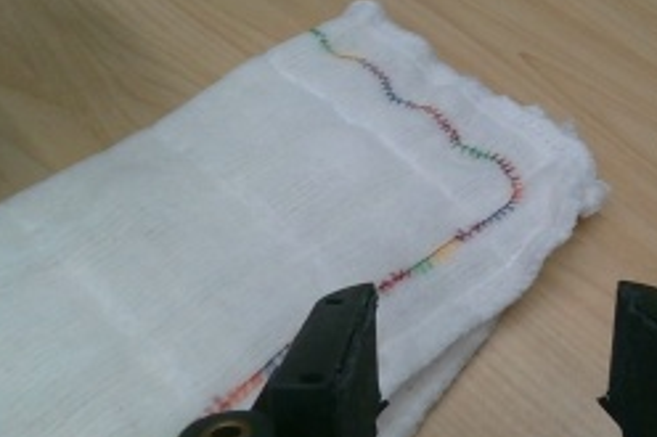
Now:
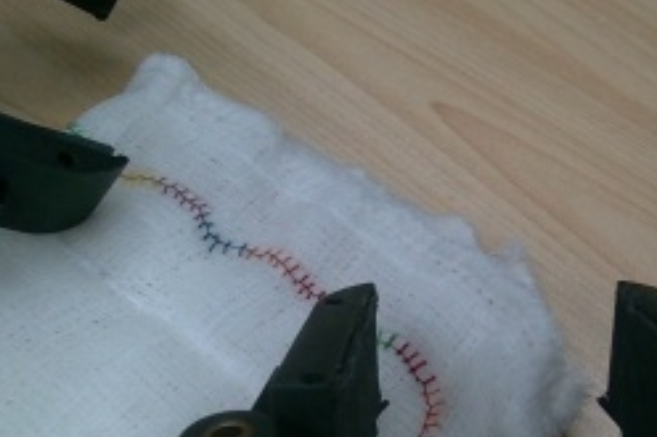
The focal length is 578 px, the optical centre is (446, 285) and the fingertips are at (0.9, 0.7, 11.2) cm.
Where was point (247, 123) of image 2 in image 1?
[413, 39]
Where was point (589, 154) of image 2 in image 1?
[619, 89]
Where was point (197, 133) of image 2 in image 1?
[384, 40]
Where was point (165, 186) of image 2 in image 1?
[365, 64]
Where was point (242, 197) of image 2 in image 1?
[409, 76]
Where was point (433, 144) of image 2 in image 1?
[519, 74]
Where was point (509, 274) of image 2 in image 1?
[566, 133]
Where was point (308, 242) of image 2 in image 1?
[448, 103]
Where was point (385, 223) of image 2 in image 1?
[491, 103]
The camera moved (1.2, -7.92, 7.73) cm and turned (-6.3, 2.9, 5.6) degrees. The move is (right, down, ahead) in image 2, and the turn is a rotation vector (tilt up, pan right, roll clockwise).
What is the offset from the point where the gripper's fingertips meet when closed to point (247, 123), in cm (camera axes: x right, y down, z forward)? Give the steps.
Match in image 1: (413, 39)
Lens distortion: small
Corrected for the turn = (413, 39) rotated by (6.3, -2.9, -5.6) degrees = (352, -35)
Disparity in y = -35 - 123 = -158 px
Pixels from centre = -35 - 285 = -320 px
Depth = (focal length × move down - pixels from centre × move ahead) / disparity = (578 × (-7.92) - (-320) × 7.73) / (-158) = (-4577.76 - (-2473.6)) / (-158) = -2104.16 / (-158) = 13.3 cm
Right of the camera = (x - centre x) × depth / focal length = (247 - 446) × 13.3 / 578 = -4.6 cm
Down from the camera = (y - centre y) × depth / focal length = (123 - 285) × 13.3 / 578 = -3.7 cm
Offset = (right, down, depth) - fingertips = (-4.6, -3.7, 13.3) - (0.9, 0.7, 11.2) = (-5.5, -4.4, 2.1) cm
Between the fingers? no
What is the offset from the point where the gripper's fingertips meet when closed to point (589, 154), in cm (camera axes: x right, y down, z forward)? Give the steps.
Match in image 1: (619, 89)
Lens distortion: small
Corrected for the turn = (619, 89) rotated by (6.3, -2.9, -5.6) degrees = (571, 3)
Disparity in y = 3 - 154 = -151 px
Pixels from centre = 3 - 285 = -282 px
Depth = (focal length × move down - pixels from centre × move ahead) / disparity = (578 × (-7.92) - (-282) × 7.73) / (-151) = (-4577.76 - (-2179.86)) / (-151) = -2397.9 / (-151) = 15.9 cm
Right of the camera = (x - centre x) × depth / focal length = (589 - 446) × 15.9 / 578 = 3.9 cm
Down from the camera = (y - centre y) × depth / focal length = (154 - 285) × 15.9 / 578 = -3.6 cm
Offset = (right, down, depth) - fingertips = (3.9, -3.6, 15.9) - (0.9, 0.7, 11.2) = (3.0, -4.3, 4.7) cm
Between the fingers? no
